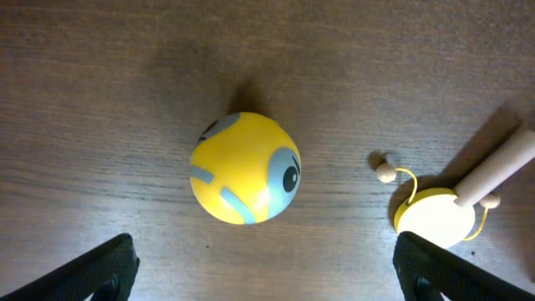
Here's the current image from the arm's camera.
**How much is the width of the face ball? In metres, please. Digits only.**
0.052

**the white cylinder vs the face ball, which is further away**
white cylinder

